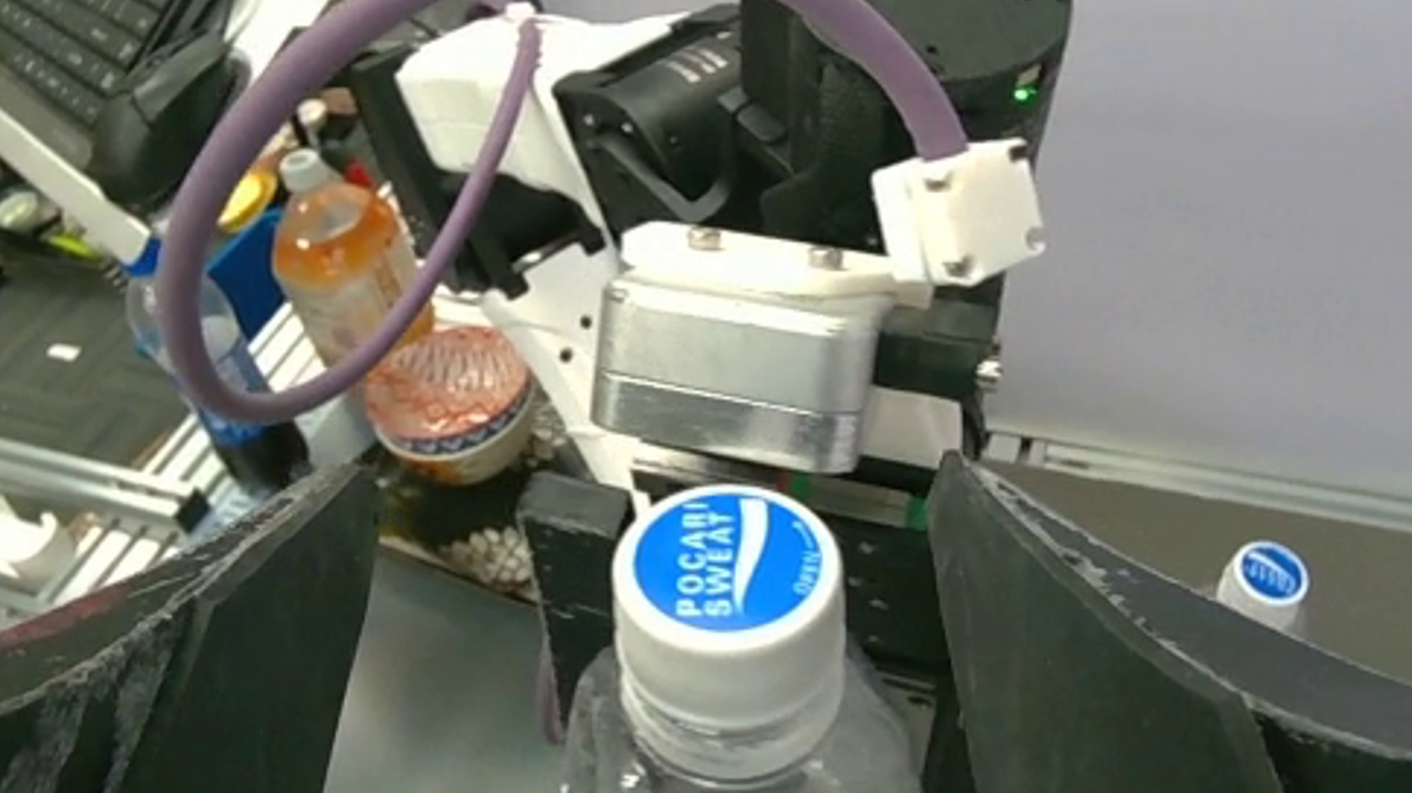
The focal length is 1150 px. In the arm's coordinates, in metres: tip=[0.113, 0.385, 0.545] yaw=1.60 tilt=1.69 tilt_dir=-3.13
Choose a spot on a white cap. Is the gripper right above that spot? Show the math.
White cap: at (724, 575)
Spot straight below the gripper: (659, 511)
Gap right in the image ≈ 0.008 m
Gap up in the image ≈ -0.011 m
Image right, in the arm's axes = (cos(yaw), sin(yaw)) = (cos(1.60), sin(1.60)) = (-0.029, 1.000)
Image up, in the arm's axes = (-sin(yaw), cos(yaw)) = (-1.000, -0.029)
Move = gap right * image right + gap up * image up = 0.008 * (-0.029, 1.000) + (-0.011) * (-1.000, -0.029) = (0.011, 0.008) m
New position = tip + move = (0.113, 0.385) + (0.011, 0.008) = (0.124, 0.393) m
Length of the move = sqrt(0.011^2 + 0.008^2) = 0.014 m
Lined up (within 0.02 m)? 0.014 < 0.02, so yes
